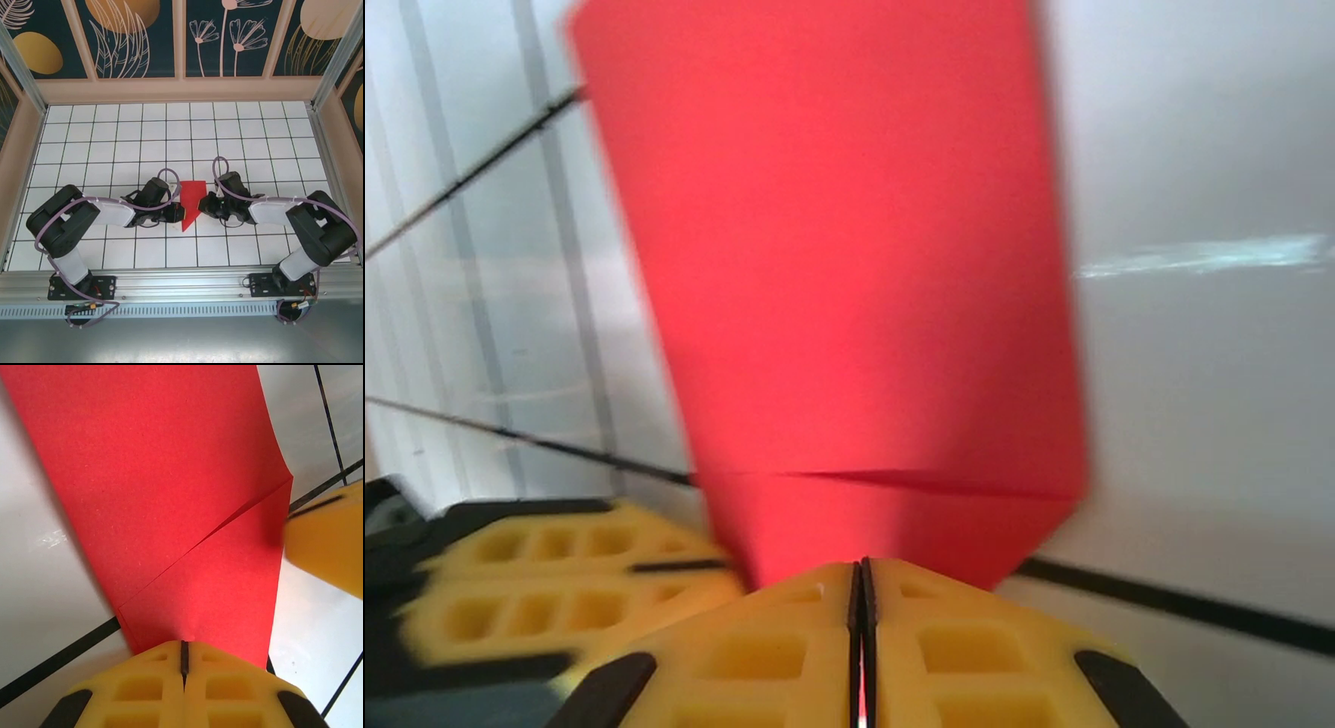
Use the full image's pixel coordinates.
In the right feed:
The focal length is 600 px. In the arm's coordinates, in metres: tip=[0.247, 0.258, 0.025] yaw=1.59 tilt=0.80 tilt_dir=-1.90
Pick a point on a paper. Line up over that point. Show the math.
Paper: at (836, 273)
Spot straight below the gripper: (914, 559)
Offset right in the image ≈ -0.015 m
Offset up in the image ≈ 0.047 m
Image right, in the arm's axes = (cos(yaw), sin(yaw)) = (cos(1.59), sin(1.59)) = (-0.019, 1.000)
Image up, in the arm's axes = (-sin(yaw), cos(yaw)) = (-1.000, -0.019)
Move = offset right × image right + offset up × image up = -0.015 × (-0.019, 1.000) + 0.047 × (-1.000, -0.019) = (-0.047, -0.016) m
Goal = tip + move = (0.247, 0.258) + (-0.047, -0.016) = (0.200, 0.242) m
Length of the move = √((-0.047)² + (-0.016)²) = 0.050 m
Lined up already (within 0.02 m)? 0.050 ≥ 0.02, so no
